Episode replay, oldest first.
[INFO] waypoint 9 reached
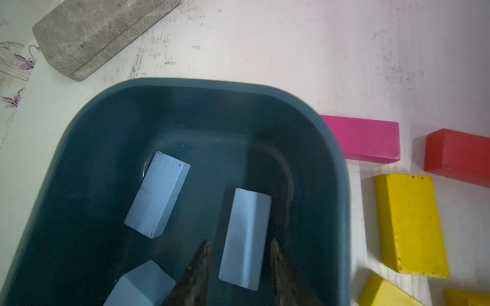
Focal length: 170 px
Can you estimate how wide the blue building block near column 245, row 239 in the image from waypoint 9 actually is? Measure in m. 0.029
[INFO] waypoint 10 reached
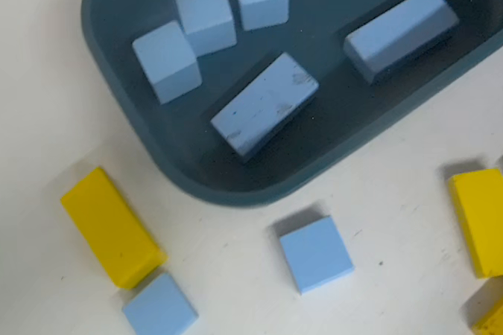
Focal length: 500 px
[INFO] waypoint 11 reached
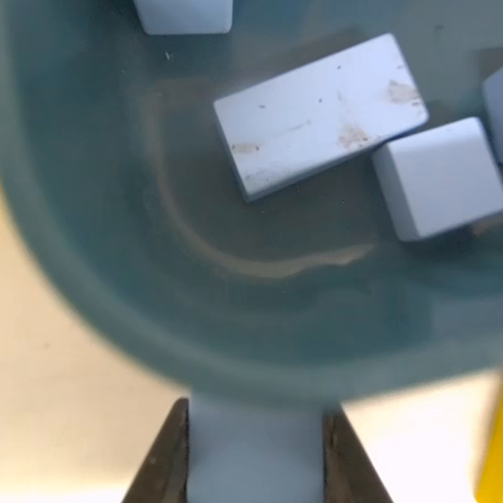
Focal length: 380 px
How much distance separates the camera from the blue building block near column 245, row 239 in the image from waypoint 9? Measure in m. 0.125
